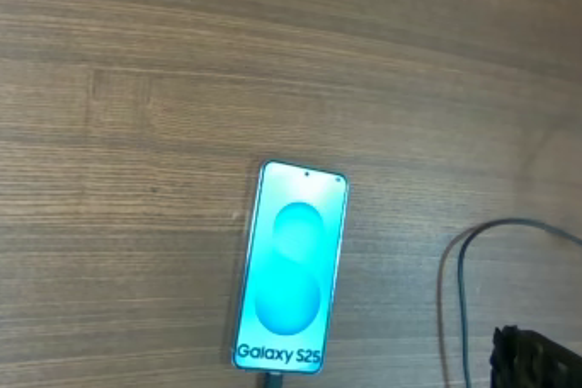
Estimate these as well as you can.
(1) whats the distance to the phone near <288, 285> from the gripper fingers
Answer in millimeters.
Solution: Measured at the fingertips, my distance to the phone near <288, 285> is 304 mm.
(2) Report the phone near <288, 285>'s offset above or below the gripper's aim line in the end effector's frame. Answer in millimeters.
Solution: For the arm to point straight at the phone near <288, 285>, its up/down shift in the end effector's frame is 181 mm down.
